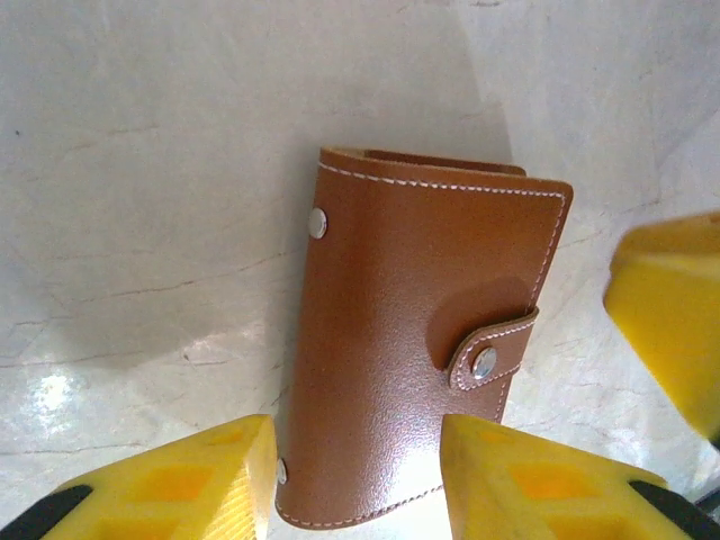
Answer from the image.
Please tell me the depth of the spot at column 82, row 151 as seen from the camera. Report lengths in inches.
About 3.2 in.

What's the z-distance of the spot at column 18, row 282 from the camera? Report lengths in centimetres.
8.5 cm from the camera.

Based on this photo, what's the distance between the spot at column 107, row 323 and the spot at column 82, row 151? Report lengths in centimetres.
Roughly 3.7 cm.

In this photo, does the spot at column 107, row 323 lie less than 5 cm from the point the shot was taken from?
no

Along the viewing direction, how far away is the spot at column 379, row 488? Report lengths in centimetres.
12.5 cm or so.

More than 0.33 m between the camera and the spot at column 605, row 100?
no

